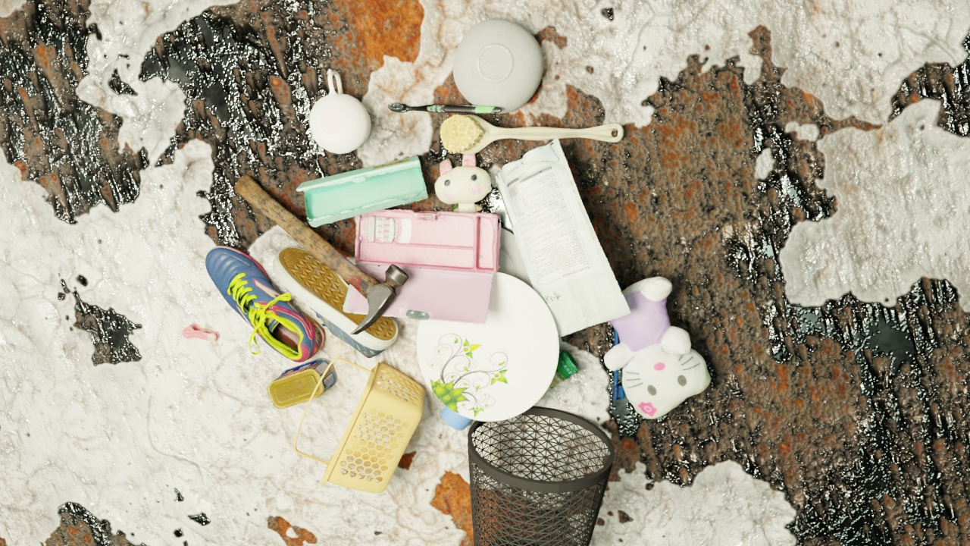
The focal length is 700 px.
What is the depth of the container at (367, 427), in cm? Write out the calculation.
Opposite edges: (383, 362), (322, 483)
Real size ~ 21.6 cm
Size in pixels = sqrt((383 - 322)**2 + (483 - 362)**2) = 136 px
Distance from the camera = focal length * real size / size in pixels = 700 * 21.6 / 136 = 111.2 cm
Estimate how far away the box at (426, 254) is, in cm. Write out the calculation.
Opposite edges: (355, 262), (498, 262)
Real size ~ 22.0 cm
Size in pixels = 498 - 355 = 143 px
Distance from the camera = focal length * real size / size in pixels = 700 * 22.0 / 143 = 107.7 cm
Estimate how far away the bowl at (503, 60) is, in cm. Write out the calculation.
Opposite edges: (504, 19), (504, 112)
Real size ~ 13.5 cm
Size in pixels = 112 - 19 = 93 px
Distance from the camera = focal length * real size / size in pixels = 700 * 13.5 / 93 = 101.6 cm
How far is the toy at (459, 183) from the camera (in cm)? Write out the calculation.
Opposite edges: (463, 154), (463, 212)
Real size ~ 8.9 cm
Size in pixels = 212 - 154 = 58 px
Distance from the camera = focal length * real size / size in pixels = 700 * 8.9 / 58 = 107.4 cm
